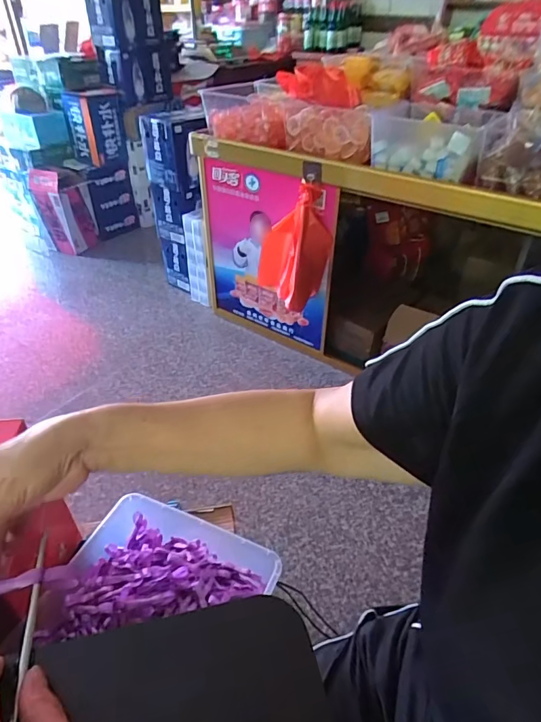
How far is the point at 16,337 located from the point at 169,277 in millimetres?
771

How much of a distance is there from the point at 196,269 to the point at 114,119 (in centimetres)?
114.5

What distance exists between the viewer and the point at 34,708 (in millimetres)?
236

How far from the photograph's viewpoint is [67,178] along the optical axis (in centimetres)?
243.9

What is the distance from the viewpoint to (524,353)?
218mm

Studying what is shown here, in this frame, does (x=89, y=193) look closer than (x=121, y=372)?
No

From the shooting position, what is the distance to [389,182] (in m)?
1.237

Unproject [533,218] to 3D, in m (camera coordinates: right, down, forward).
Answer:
(0.668, -0.362, 1.114)

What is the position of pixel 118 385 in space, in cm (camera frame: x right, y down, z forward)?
(-58.0, 9.5, 168.0)

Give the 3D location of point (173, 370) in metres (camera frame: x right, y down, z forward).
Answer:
(-0.387, 0.039, 1.760)

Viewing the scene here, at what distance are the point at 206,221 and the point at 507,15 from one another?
139.6 cm

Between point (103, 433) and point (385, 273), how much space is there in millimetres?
1998

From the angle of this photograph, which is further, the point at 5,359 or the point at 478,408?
the point at 5,359

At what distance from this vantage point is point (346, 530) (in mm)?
1188

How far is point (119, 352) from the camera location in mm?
1857

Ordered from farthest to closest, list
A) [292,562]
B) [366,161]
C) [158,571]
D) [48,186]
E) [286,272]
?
1. [48,186]
2. [286,272]
3. [366,161]
4. [292,562]
5. [158,571]

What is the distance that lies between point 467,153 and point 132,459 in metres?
1.157

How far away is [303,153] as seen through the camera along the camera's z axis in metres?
1.400

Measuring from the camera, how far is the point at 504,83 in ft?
4.283

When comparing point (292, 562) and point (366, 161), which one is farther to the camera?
point (366, 161)

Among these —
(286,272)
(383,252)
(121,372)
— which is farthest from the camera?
(383,252)

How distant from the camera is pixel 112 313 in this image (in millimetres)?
2102

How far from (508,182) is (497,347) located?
109.9 centimetres
